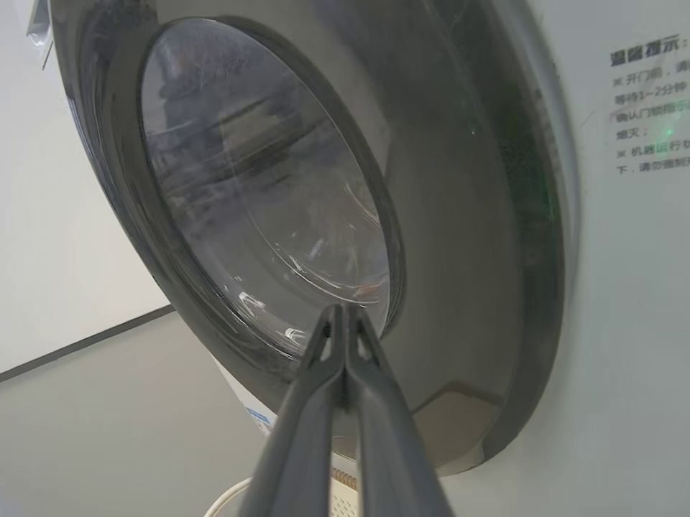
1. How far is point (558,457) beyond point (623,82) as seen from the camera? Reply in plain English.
Point (558,457) is farther from the camera than point (623,82) by 102 mm.
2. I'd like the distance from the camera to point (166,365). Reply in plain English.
The camera depth at point (166,365) is 1096 mm.
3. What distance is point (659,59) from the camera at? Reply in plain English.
Point (659,59) has a depth from the camera of 106 mm.
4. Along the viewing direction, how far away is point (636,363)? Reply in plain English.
The depth of point (636,363) is 158 mm.
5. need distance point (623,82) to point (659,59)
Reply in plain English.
Measured in 3D, the distance from point (623,82) to point (659,59) is 10 mm.
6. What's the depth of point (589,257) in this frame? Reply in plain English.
The distance from the camera to point (589,257) is 148 mm.
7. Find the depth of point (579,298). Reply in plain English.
The distance between the camera and point (579,298) comes out to 160 mm.
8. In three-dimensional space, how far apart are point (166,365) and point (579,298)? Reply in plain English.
Taking depth into account, point (166,365) and point (579,298) are 1195 mm apart.
